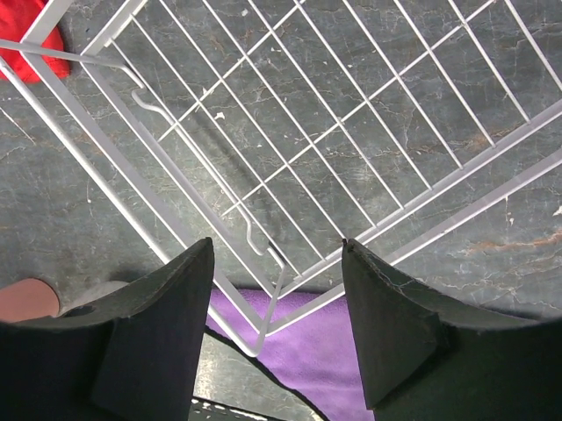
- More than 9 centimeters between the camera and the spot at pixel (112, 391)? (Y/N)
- N.
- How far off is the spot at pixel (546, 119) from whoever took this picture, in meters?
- The camera is separated from the spot at pixel (546, 119) by 0.230 meters.
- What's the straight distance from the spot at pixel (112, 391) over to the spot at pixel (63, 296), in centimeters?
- Going straight from the spot at pixel (112, 391) to the spot at pixel (63, 296) covers 43.7 centimeters.
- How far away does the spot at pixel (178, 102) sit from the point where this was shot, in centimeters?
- The depth of the spot at pixel (178, 102) is 32.4 centimeters.
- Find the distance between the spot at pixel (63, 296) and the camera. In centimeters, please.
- The spot at pixel (63, 296) sits 42.2 centimeters from the camera.
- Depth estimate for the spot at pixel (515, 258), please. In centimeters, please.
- The spot at pixel (515, 258) has a depth from the camera of 31.6 centimeters.
